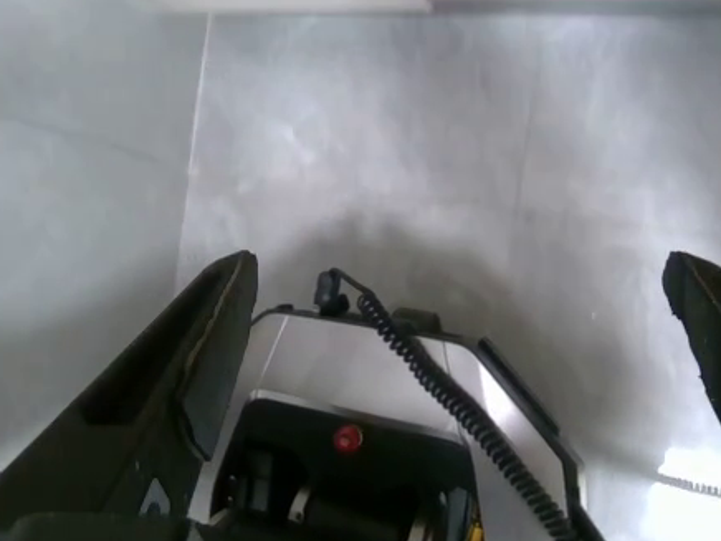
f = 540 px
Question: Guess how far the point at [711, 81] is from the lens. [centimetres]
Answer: 61.4 centimetres

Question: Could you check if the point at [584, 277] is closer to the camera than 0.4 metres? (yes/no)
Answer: no

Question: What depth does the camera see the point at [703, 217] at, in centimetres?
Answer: 61.5 centimetres

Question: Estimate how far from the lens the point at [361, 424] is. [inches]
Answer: 21.4 inches

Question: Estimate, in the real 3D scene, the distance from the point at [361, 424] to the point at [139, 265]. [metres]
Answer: 0.502 metres

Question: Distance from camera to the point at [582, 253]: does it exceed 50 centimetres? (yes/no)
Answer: yes

